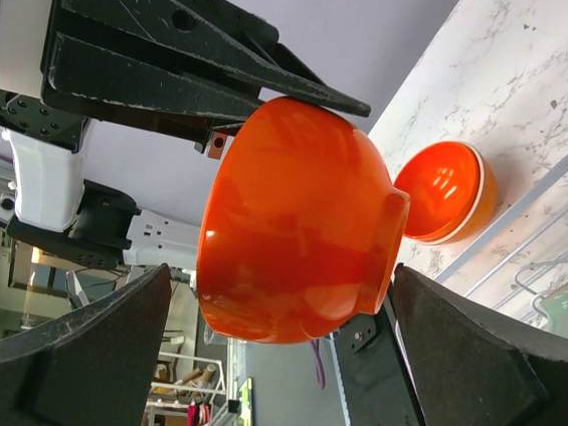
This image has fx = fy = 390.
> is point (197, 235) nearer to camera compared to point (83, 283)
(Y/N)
Y
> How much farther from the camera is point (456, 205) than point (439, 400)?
30.6 cm
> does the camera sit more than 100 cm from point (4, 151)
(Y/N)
N
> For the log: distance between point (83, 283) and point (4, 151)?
30.1 cm
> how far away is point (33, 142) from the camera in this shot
31.4 cm
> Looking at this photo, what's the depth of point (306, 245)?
13.2 cm
